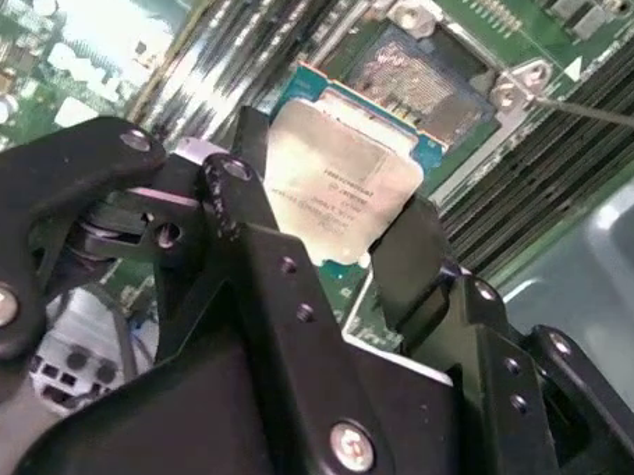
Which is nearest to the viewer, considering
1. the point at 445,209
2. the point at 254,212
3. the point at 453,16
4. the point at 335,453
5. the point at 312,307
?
the point at 335,453

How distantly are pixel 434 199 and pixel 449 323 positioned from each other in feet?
0.376

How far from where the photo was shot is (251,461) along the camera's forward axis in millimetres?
65

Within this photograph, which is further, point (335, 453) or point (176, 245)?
point (176, 245)

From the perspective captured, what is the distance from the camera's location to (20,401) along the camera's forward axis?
63 millimetres

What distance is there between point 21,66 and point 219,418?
175 millimetres

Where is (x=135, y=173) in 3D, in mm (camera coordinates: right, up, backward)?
(-33, 12, -98)

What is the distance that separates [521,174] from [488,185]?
13 millimetres

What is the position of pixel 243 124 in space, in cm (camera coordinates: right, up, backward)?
(-1.8, 2.8, -13.5)

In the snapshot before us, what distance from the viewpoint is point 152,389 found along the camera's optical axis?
0.066m

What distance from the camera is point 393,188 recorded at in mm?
149

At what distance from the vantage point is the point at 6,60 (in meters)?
0.188

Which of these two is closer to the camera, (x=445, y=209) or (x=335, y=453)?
(x=335, y=453)

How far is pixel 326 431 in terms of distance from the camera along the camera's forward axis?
0.064 metres

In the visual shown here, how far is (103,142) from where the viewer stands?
9.9 cm

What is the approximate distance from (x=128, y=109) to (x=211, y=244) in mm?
120

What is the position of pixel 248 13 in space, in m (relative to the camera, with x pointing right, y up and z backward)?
(-0.023, 0.075, -0.180)

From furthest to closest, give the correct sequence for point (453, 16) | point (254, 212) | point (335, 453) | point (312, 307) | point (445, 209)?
point (445, 209) > point (453, 16) > point (254, 212) > point (312, 307) > point (335, 453)

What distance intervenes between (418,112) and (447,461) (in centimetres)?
14.2

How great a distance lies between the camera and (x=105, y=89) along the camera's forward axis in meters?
0.196

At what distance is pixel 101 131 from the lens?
101mm

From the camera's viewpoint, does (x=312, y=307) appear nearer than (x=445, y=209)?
Yes

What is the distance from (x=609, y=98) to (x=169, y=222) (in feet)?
0.558
